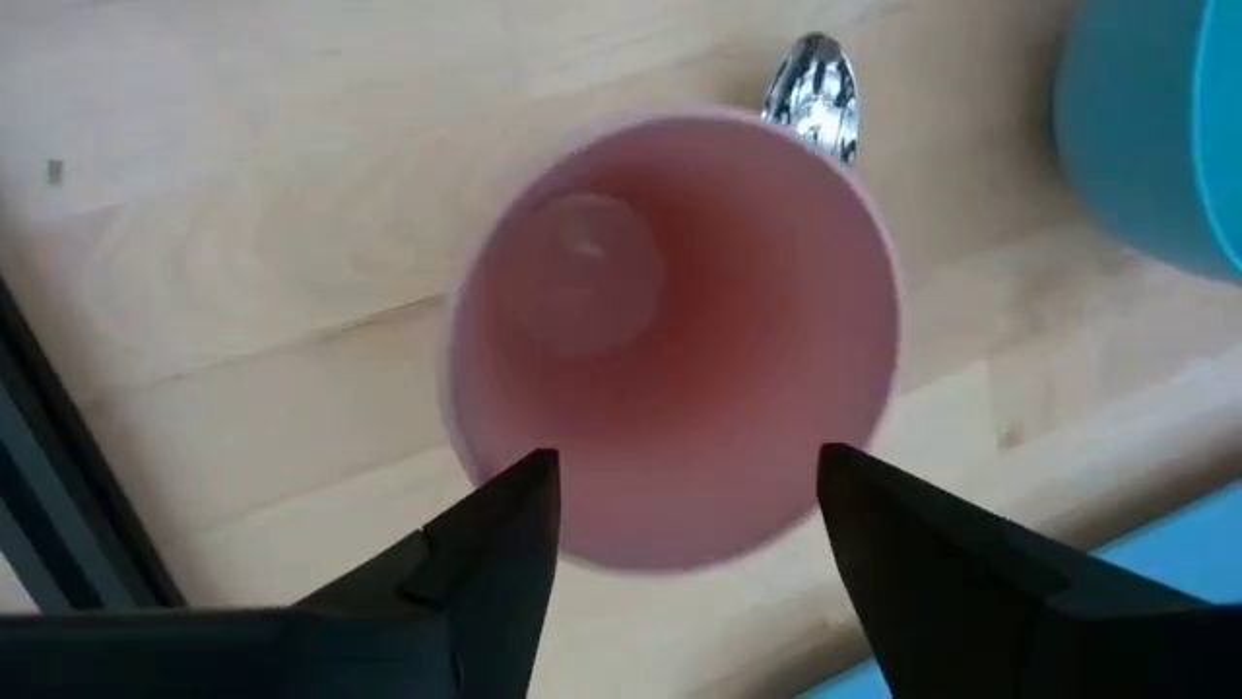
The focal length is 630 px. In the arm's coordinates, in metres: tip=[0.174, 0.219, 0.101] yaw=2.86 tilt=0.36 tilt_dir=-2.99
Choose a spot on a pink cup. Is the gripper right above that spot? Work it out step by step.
Pink cup: pixel (676, 340)
Where the gripper would land: (569, 367)
Gap right in the picture ≈ 0.029 m
Gap up in the picture ≈ 0.009 m
Picture right, in the arm's axes = (cos(yaw), sin(yaw)) = (cos(2.86), sin(2.86)) = (-0.961, 0.278)
Picture up, in the arm's axes = (-sin(yaw), cos(yaw)) = (-0.278, -0.961)
Move = gap right * picture right + gap up * picture up = 0.029 * (-0.961, 0.278) + 0.009 * (-0.278, -0.961) = (-0.030, -0.001) m
New position = tip + move = (0.174, 0.219) + (-0.030, -0.001) = (0.144, 0.218) m
Length of the move = sqrt((-0.030)^2 + (-0.001)^2) = 0.030 m
Lined up (within 0.02 m)? 0.030 >= 0.02, so no
